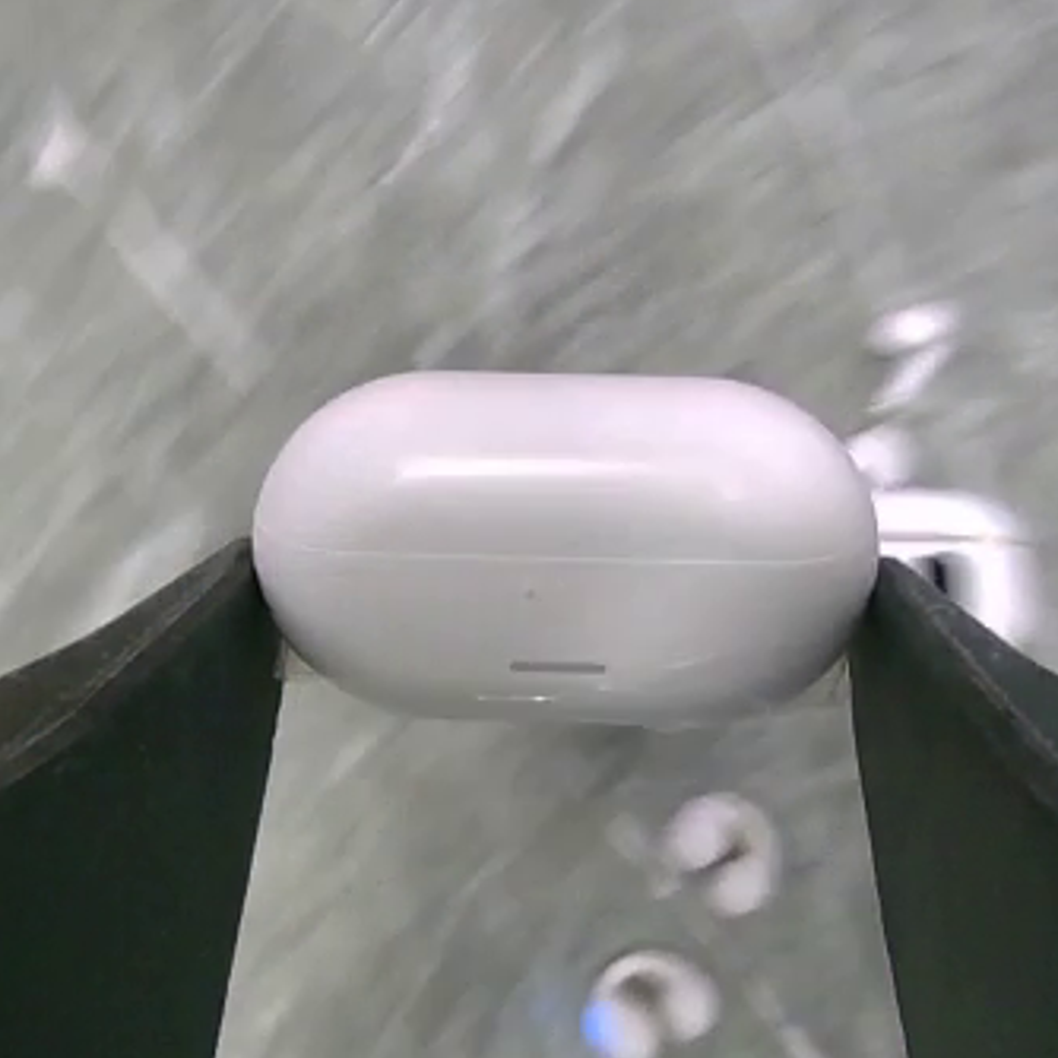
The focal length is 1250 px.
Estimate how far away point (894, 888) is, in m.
0.125
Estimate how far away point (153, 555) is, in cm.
29.8
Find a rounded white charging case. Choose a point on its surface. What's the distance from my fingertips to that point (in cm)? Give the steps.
Where the fingertips would meet: pixel (577, 580), depth ~ 14.9 cm
Rounded white charging case: pixel (486, 543), depth ~ 12.5 cm
Ahead = object depth - fingertip depth = 12.5 - 14.9 = -2.4 cm
Right of the fingertips ~ -0.8 cm
Down from the fingertips ~ -0.7 cm
Straight-line distance = sqrt(ahead**2 + right**2 + down**2) = sqrt((-2.4)**2 + (-0.8)**2 + (-0.7)**2) = 2.6 cm
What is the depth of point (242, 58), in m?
0.351
